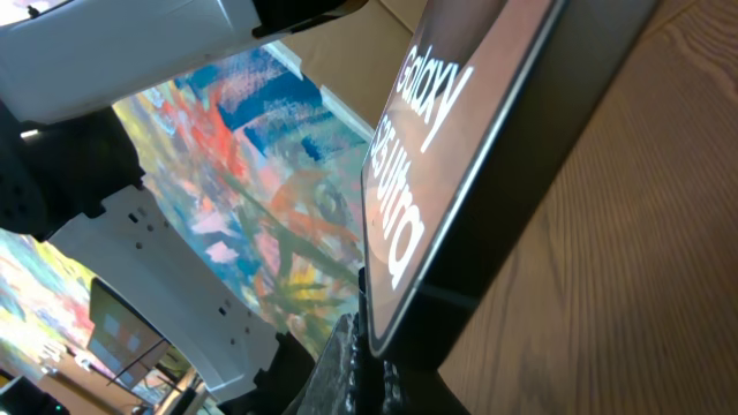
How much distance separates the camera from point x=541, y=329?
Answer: 332 millimetres.
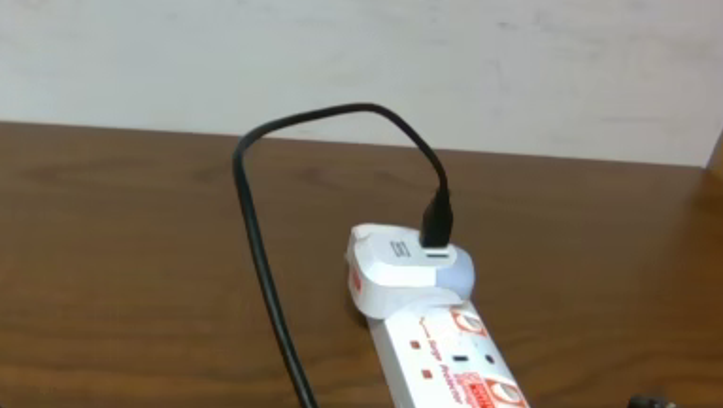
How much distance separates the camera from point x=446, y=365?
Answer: 328 millimetres.
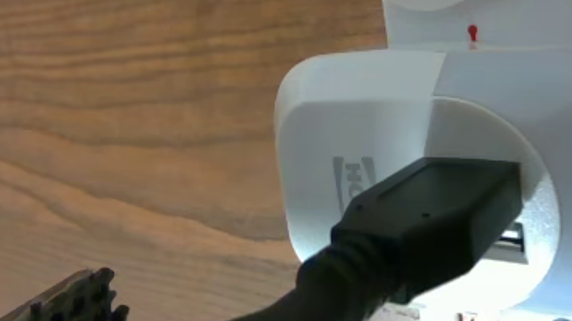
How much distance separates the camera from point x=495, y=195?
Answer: 64 millimetres.
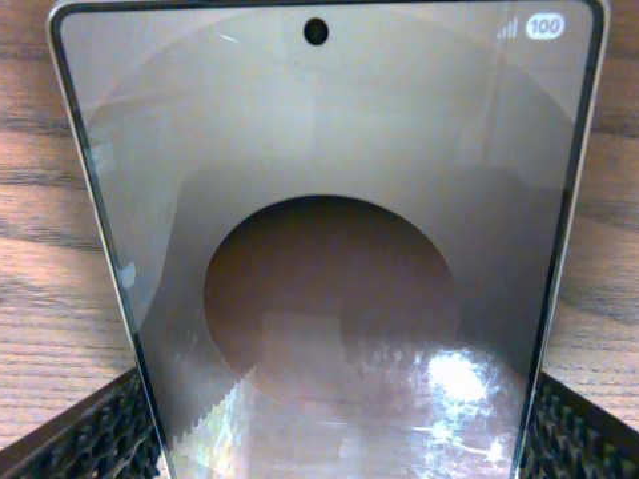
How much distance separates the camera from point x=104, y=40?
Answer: 64 millimetres.
